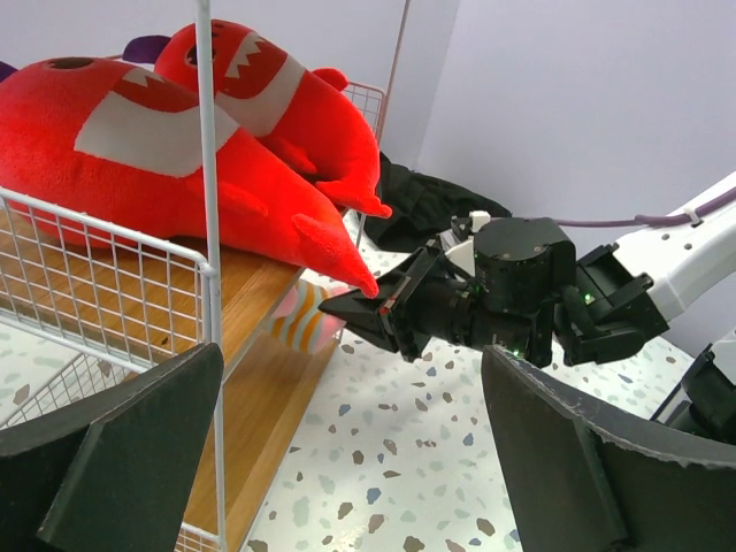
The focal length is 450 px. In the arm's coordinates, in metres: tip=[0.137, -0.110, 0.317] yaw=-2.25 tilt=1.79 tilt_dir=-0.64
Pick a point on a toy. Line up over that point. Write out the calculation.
Toy: at (100, 132)
Going straight down, the gripper lands: below the picture
Gap right in the picture ≈ -0.125 m
Gap up in the picture ≈ 0.104 m
Picture right, in the arm's axes = (cos(yaw), sin(yaw)) = (cos(-2.25), sin(-2.25)) = (-0.628, -0.778)
Picture up, in the arm's axes = (-sin(yaw), cos(yaw)) = (0.778, -0.628)
Move = gap right * picture right + gap up * picture up = -0.125 * (-0.628, -0.778) + 0.104 * (0.778, -0.628) = (0.159, 0.032) m
Target = tip + move = (0.137, -0.110) + (0.159, 0.032) = (0.296, -0.078) m
Distance to move = sqrt(0.159^2 + 0.032^2) = 0.162 m
Lined up before the move (within 0.02 m)? 0.162 >= 0.02, so no
